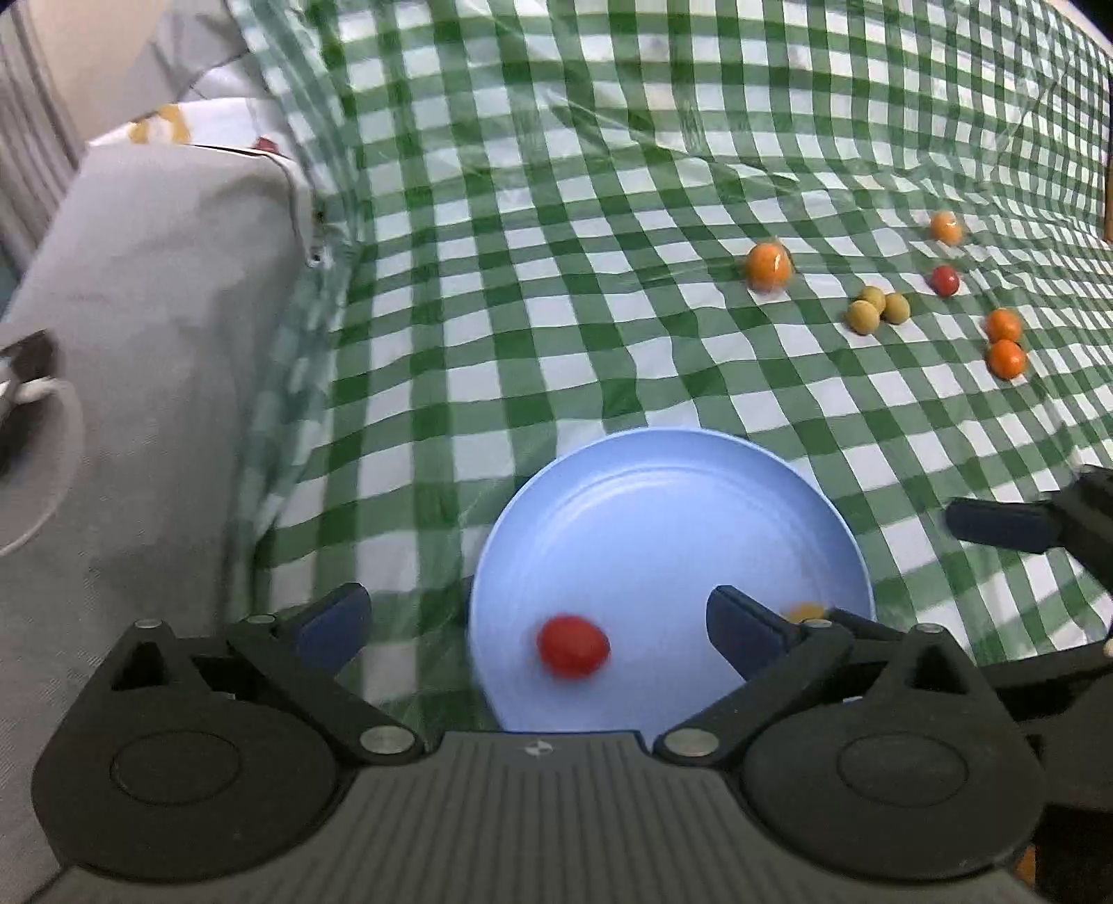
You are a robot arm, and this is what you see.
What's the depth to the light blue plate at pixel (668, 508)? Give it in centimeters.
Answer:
26.6 cm.
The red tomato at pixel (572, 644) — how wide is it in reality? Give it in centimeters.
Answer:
3.3 cm.
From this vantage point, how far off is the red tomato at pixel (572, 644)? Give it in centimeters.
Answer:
21.2 cm.
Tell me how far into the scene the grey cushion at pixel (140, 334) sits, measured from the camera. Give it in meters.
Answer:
0.202 m.
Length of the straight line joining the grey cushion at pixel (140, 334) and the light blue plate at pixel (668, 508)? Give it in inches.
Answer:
11.6 in.
